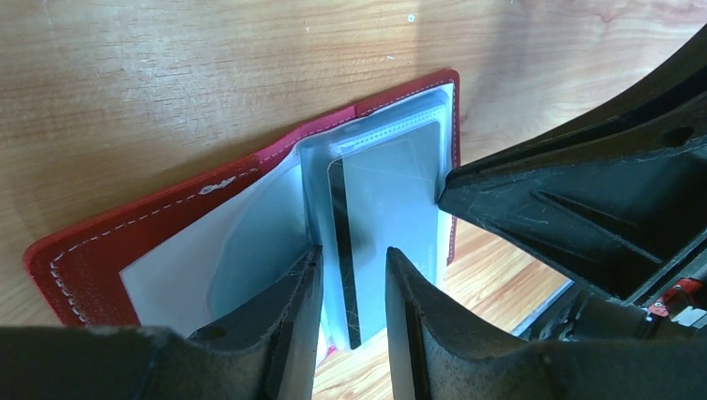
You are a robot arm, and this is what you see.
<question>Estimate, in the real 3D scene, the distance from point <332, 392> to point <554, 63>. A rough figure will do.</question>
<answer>Best guess: 9 inches.</answer>
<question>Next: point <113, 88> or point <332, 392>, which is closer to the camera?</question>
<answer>Point <113, 88> is nearer.</answer>
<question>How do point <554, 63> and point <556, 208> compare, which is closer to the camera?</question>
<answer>Point <556, 208>, by the look of it.</answer>
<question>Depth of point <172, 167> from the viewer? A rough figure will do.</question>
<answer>It's 4 inches away.</answer>
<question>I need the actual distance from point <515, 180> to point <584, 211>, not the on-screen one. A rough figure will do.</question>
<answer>About 1 inch apart.</answer>
